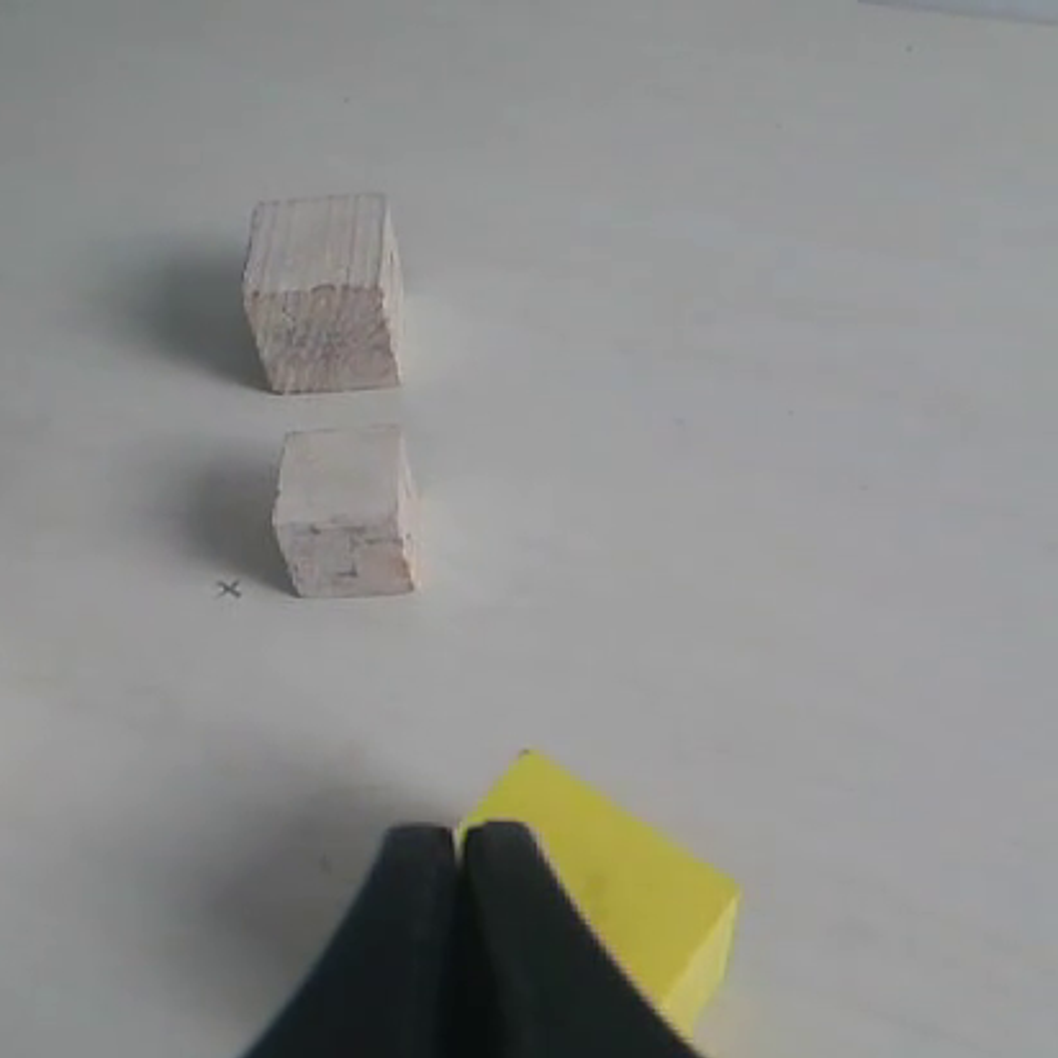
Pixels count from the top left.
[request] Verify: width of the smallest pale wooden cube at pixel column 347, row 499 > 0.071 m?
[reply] No.
